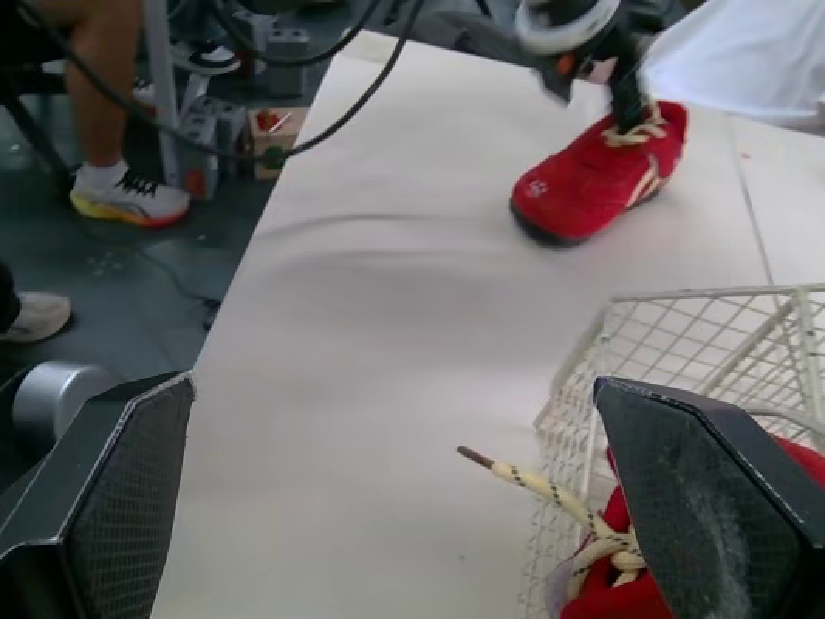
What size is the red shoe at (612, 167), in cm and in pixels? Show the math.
Actual size: about 15.3 cm
Edge pixels: (522, 228), (687, 118)
Apparent size = sqrt((687 - 522)^2 + (228 - 118)^2) = 198 px
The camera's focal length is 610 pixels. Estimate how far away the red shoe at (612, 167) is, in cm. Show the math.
Distance from the camera = focal length * actual size / apparent size = 610 * 15.3 / 198 = 47.1 cm
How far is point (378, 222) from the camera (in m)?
0.434
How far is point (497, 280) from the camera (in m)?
0.410
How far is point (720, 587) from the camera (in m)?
0.069
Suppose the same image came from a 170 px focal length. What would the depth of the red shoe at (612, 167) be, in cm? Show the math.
Distance from the camera = focal length * actual size / apparent size = 170 * 15.3 / 198 = 13.1 cm
